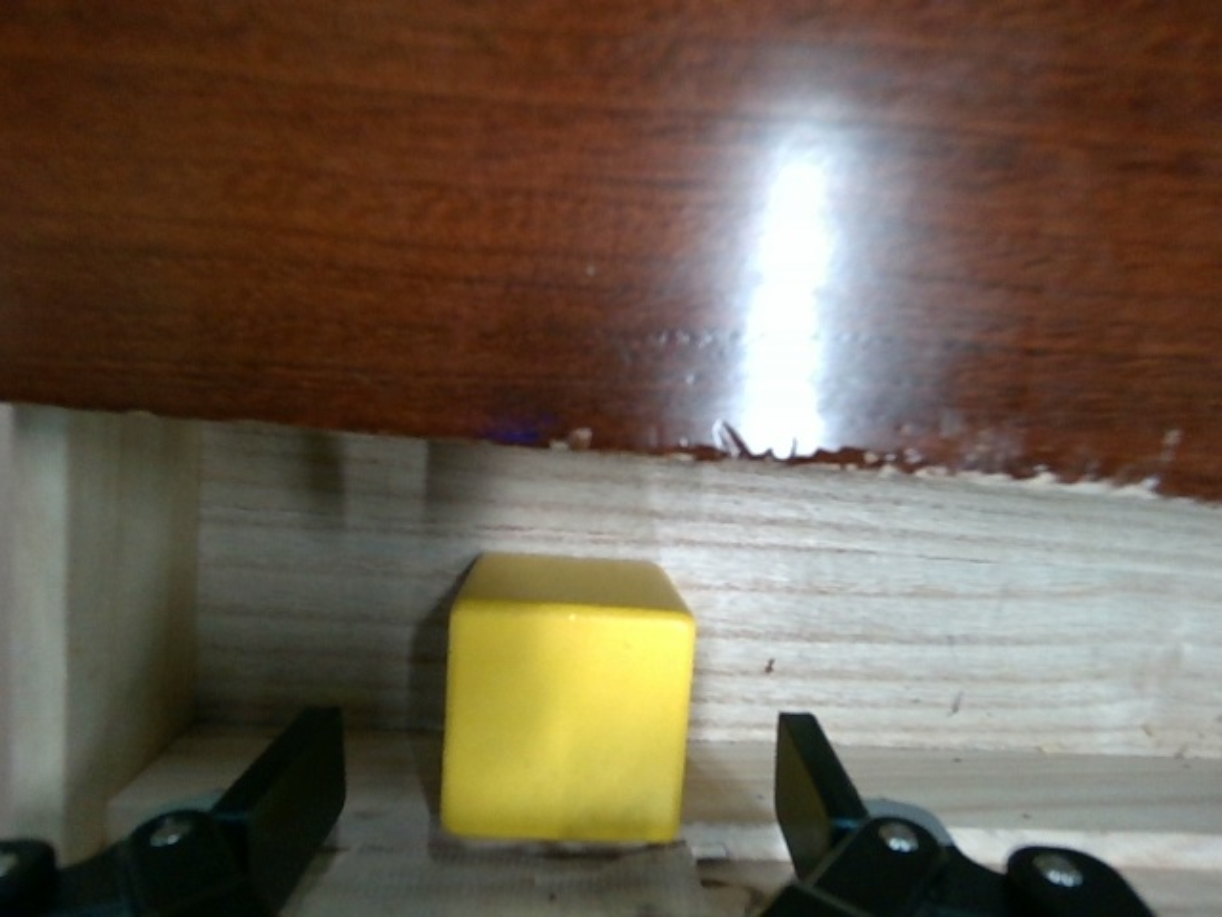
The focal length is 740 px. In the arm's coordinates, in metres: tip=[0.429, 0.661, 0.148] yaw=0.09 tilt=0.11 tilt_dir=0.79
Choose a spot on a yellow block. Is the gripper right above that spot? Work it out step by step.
Yellow block: at (568, 698)
Going straight down, the gripper lands at: (567, 730)
Offset right in the picture ≈ 0.000 m
Offset up in the picture ≈ 0.012 m
Picture right, in the arm's axes = (cos(yaw), sin(yaw)) = (cos(0.09), sin(0.09)) = (0.996, 0.090)
Picture up, in the arm's axes = (-sin(yaw), cos(yaw)) = (-0.090, 0.996)
Move = offset right * picture right + offset up * picture up = 0.000 * (0.996, 0.090) + 0.012 * (-0.090, 0.996) = (-0.001, 0.012) m
Goal = tip + move = (0.429, 0.661) + (-0.001, 0.012) = (0.428, 0.673) m
Length of the move = sqrt((-0.001)^2 + 0.012^2) = 0.012 m
Lined up (within 0.02 m)? 0.012 < 0.02, so yes
